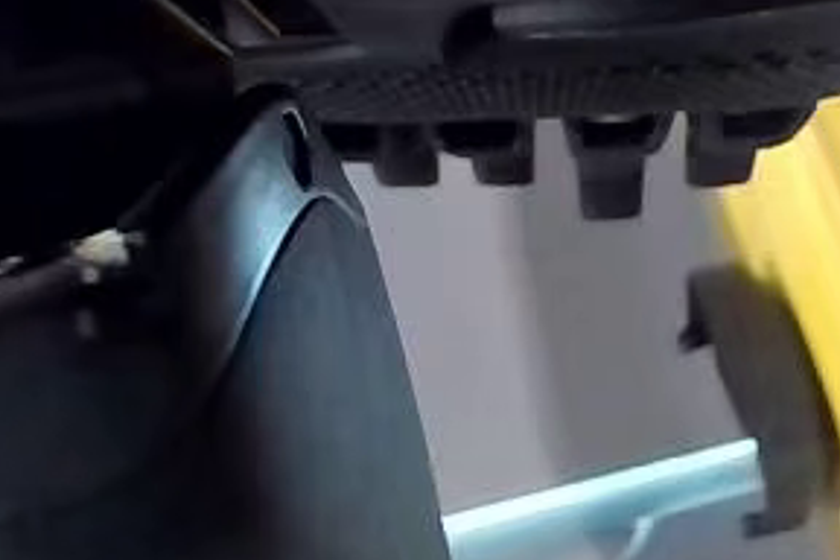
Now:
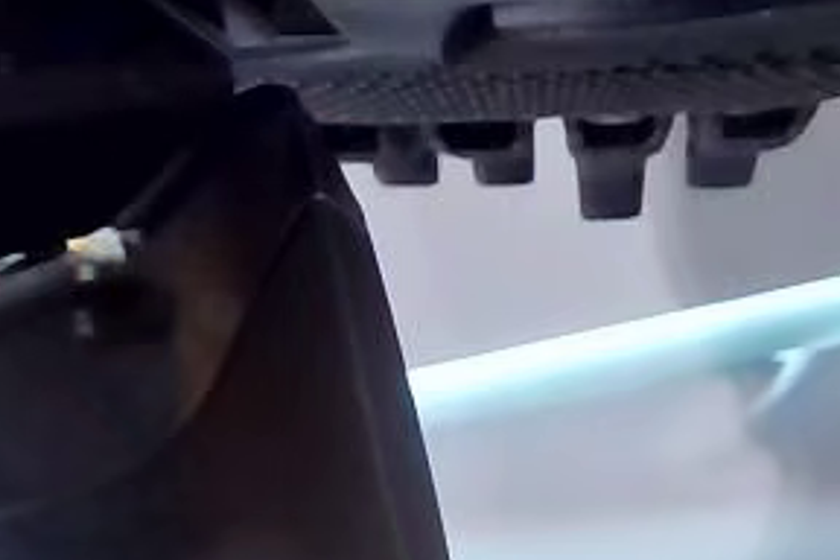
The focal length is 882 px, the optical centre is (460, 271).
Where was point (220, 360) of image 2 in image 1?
on the gripper
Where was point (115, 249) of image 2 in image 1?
on the gripper
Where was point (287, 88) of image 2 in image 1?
on the gripper
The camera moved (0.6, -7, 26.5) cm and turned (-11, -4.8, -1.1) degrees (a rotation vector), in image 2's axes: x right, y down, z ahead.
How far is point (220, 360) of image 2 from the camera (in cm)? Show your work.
In image 1: it moves with the camera, so can't triangulate
Depth ~ 6.1 cm
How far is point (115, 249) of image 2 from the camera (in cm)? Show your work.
In image 1: it moves with the camera, so can't triangulate
Depth ~ 5.6 cm
